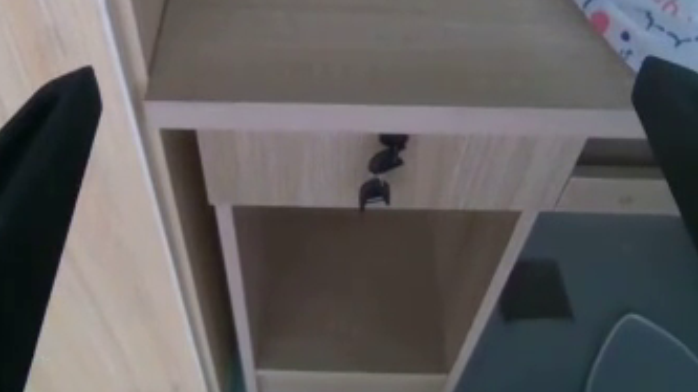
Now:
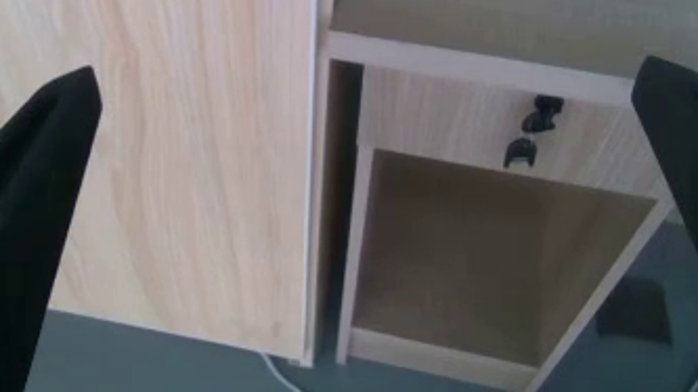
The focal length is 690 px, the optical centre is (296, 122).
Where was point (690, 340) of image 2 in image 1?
[590, 310]
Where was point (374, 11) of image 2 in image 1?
[198, 70]
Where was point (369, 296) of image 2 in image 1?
[269, 335]
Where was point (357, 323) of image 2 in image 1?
[261, 366]
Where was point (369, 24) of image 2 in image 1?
[192, 86]
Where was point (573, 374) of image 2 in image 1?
[485, 367]
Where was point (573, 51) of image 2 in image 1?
[407, 84]
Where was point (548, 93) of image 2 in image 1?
[389, 131]
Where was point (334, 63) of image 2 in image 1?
[165, 132]
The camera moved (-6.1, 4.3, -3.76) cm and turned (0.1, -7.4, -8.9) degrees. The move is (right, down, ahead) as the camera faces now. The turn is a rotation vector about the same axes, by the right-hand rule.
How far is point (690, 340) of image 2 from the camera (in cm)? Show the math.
In image 1: (590, 310)
Lens distortion: small
Corrected for the turn = (590, 310) rotated by (-0.1, 7.4, 8.9) degrees = (666, 377)
Parallax in y = 377 - 340 = 37 px
Pixels from centre = 377 - 122 = 255 px
Depth = (focal length · move down - pixels from centre · move ahead) / parallax = (690 · 4.3 - 255 · (-3.76)) / 37 = (2967 - (-958.8)) / 37 = 3925.8 / 37 = 106.1 cm
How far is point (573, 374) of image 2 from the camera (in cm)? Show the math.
In image 1: (485, 367)
Lens distortion: small
Corrected for the turn = (485, 367) rotated by (-0.1, 7.4, 8.9) degrees = (542, 413)
Parallax in y = 413 - 374 = 39 px
Pixels from centre = 413 - 122 = 291 px
Depth = (focal length · move down - pixels from centre · move ahead) / parallax = (690 · 4.3 - 291 · (-3.76)) / 39 = (2967 - (-1094.16)) / 39 = 4061.16 / 39 = 104.1 cm
